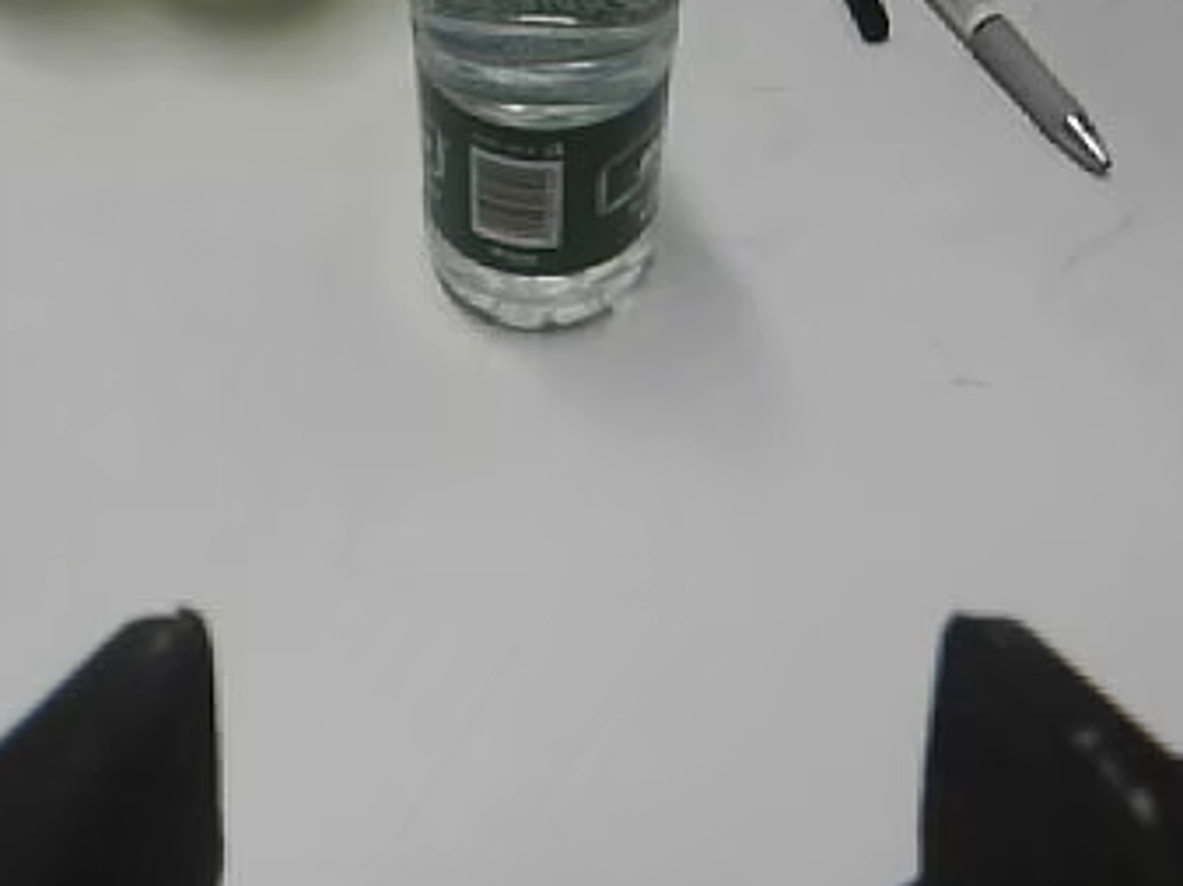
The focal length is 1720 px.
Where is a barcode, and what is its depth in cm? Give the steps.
Position in the image: (516, 197)
Opposite edges: (470, 199), (561, 199)
Apparent span = 561 - 470 = 91 px
Real span: about 2.1 cm
Depth = focal length * real span / apparent span = 1720 * 2.1 / 91 = 39.7 cm
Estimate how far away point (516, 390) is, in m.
0.415
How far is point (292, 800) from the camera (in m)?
0.352
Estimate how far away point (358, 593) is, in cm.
38.1
